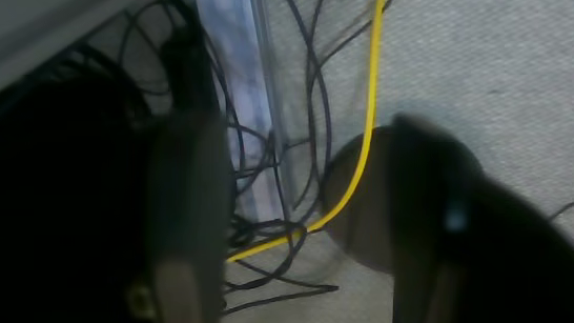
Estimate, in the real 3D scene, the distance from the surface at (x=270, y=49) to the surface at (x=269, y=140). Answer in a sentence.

The real-world distance between the surface at (x=270, y=49) and the surface at (x=269, y=140) is approximately 5.0 inches.

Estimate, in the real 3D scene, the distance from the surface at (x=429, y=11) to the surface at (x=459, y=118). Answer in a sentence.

The real-world distance between the surface at (x=429, y=11) and the surface at (x=459, y=118) is approximately 5.9 inches.

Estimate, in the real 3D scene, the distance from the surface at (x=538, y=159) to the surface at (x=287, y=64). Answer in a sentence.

The real-world distance between the surface at (x=538, y=159) and the surface at (x=287, y=64) is approximately 14.5 inches.

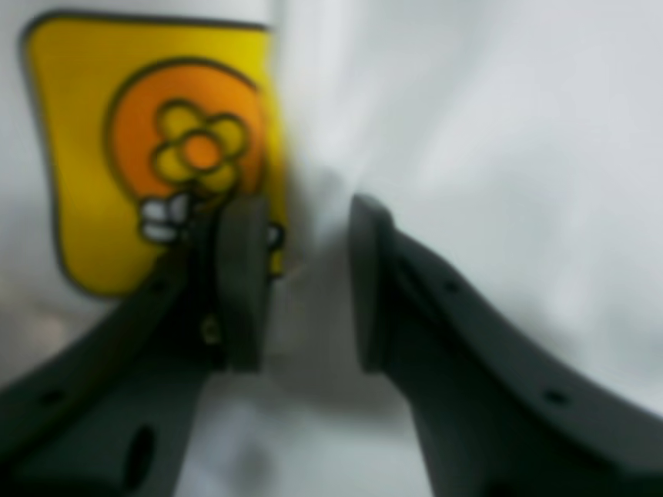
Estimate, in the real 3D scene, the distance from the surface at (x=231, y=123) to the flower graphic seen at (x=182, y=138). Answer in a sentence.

The real-world distance between the surface at (x=231, y=123) and the flower graphic seen at (x=182, y=138) is approximately 0.6 inches.

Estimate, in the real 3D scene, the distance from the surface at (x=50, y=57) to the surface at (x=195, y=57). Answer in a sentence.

The real-world distance between the surface at (x=50, y=57) and the surface at (x=195, y=57) is approximately 1.7 inches.

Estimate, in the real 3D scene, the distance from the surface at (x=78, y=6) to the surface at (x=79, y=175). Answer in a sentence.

The real-world distance between the surface at (x=78, y=6) and the surface at (x=79, y=175) is approximately 1.9 inches.

